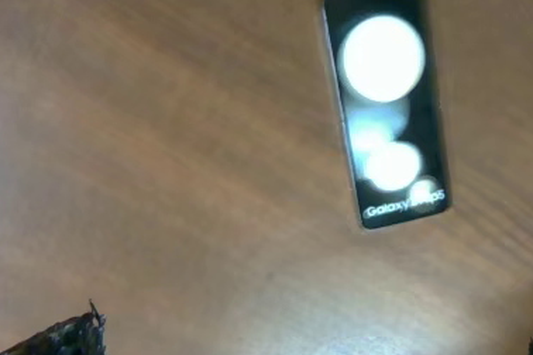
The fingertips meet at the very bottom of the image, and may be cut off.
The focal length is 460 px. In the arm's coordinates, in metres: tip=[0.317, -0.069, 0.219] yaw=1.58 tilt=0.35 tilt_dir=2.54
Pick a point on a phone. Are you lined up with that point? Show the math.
Phone: pixel (375, 17)
Spot straight below the gripper: (256, 176)
Offset right in the picture ≈ 0.082 m
Offset up in the picture ≈ 0.109 m
Picture right, in the arm's axes = (cos(yaw), sin(yaw)) = (cos(1.58), sin(1.58)) = (-0.009, 1.000)
Picture up, in the arm's axes = (-sin(yaw), cos(yaw)) = (-1.000, -0.009)
Move = offset right × picture right + offset up × picture up = 0.082 × (-0.009, 1.000) + 0.109 × (-1.000, -0.009) = (-0.110, 0.081) m
New position = tip + move = (0.317, -0.069) + (-0.110, 0.081) = (0.207, 0.012) m
Length of the move = √((-0.110)² + 0.081²) = 0.137 m
Lined up (within 0.02 m)? 0.137 ≥ 0.02, so no
